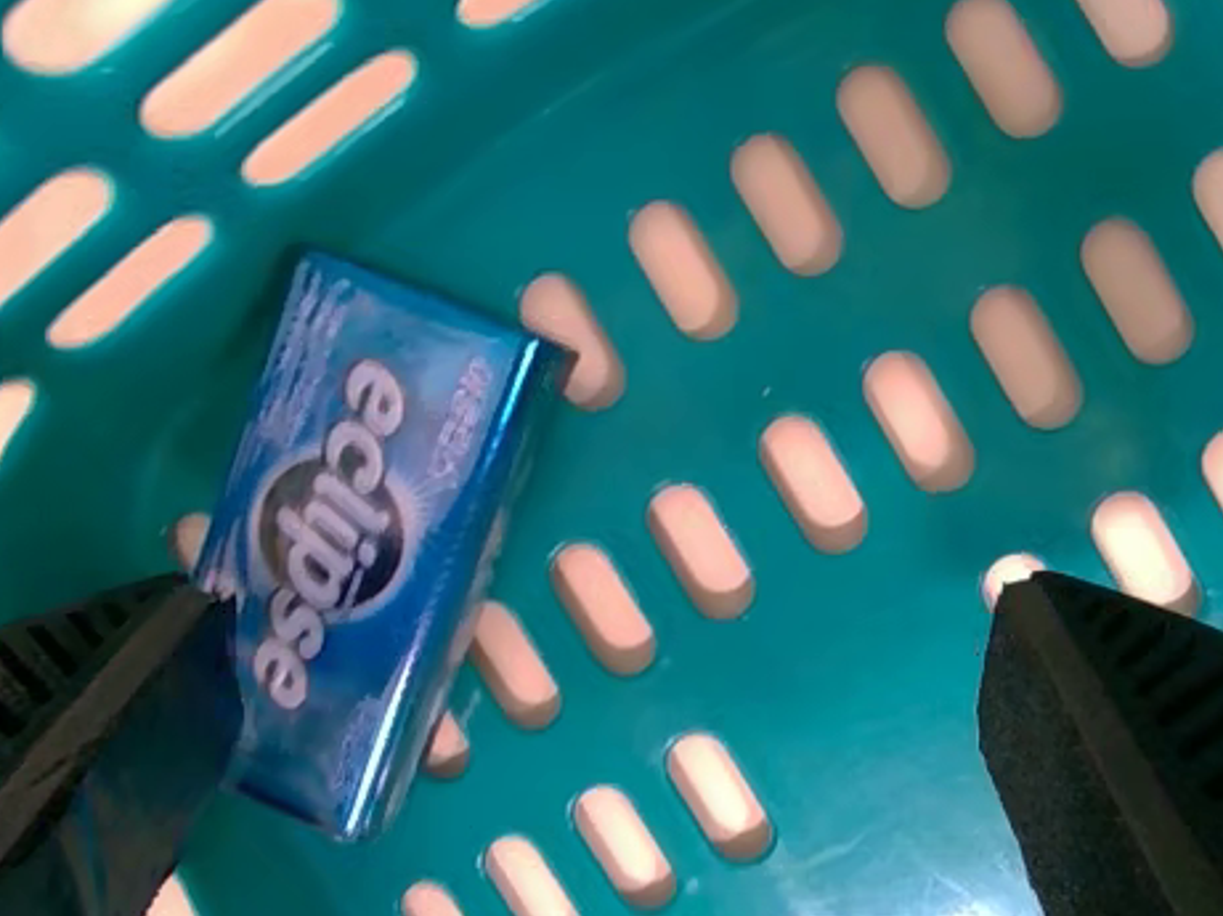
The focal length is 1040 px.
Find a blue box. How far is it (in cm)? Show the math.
Location: (401, 407)
Edges: (257, 798), (438, 299)
Size in pixels = √((438 − 257)² + (798 − 299)²) = 531 px
True size ≈ 7.7 cm
Depth = focal length × true size ÷ size in pixels = 1040 × 7.7 ÷ 531 = 15.1 cm
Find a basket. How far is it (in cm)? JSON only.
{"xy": [980, 237], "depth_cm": 15.2}
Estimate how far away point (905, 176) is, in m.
0.153
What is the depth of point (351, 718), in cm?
14.7
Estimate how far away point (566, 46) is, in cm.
14.4
